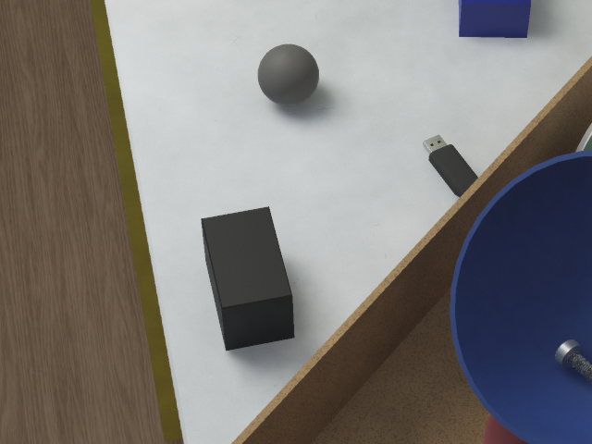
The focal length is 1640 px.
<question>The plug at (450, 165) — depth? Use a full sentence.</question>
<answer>The range from the camera to the plug at (450, 165) is 102.0 cm.</answer>
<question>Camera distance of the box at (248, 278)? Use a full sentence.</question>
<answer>From the lens, the box at (248, 278) is about 92.8 cm away.</answer>
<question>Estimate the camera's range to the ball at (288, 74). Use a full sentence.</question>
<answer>Seen from the camera, the ball at (288, 74) lies at a depth of 103.7 cm.</answer>
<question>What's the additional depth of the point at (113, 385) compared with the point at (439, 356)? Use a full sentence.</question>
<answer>The front-to-back separation from the point at (439, 356) back to the point at (113, 385) is 95.9 cm.</answer>
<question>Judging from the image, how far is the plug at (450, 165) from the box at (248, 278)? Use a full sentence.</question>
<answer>Measured in 3D, the distance from the plug at (450, 165) to the box at (248, 278) is 16.8 cm.</answer>
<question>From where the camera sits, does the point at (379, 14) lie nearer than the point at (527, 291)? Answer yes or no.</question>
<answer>no</answer>
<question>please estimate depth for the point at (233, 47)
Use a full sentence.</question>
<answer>The point at (233, 47) has a depth from the camera of 110.1 cm.</answer>
